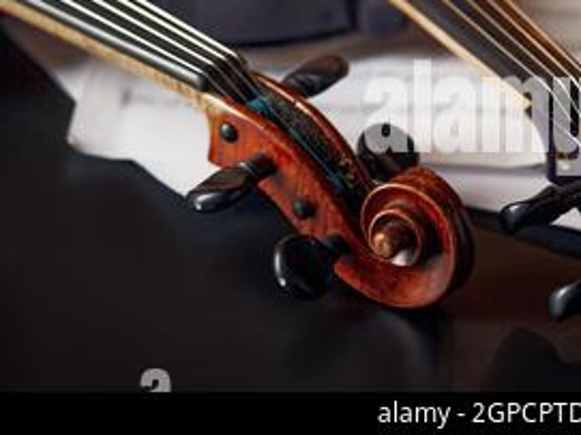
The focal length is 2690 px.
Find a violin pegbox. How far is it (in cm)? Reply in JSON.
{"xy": [337, 198], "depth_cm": 93.0}
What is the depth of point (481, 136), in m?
1.037
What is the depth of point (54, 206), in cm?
100.8
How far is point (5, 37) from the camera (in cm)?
113.5
